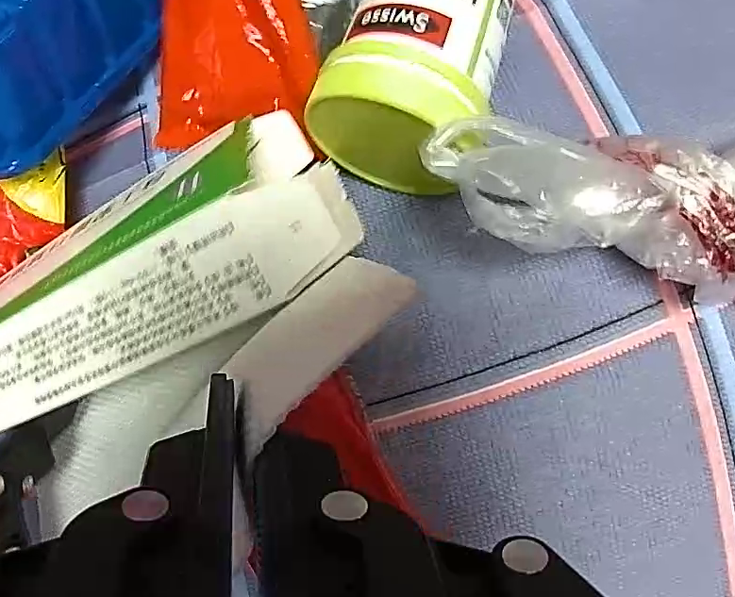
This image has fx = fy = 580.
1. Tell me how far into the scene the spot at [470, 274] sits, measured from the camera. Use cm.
about 18.8 centimetres
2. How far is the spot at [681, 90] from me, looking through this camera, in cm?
about 18.2 centimetres
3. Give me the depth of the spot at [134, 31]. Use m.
about 0.215 metres
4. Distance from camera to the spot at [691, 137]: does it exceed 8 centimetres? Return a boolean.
true
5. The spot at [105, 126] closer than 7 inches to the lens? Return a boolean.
false
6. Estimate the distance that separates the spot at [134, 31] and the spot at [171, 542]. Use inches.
about 8.5 inches
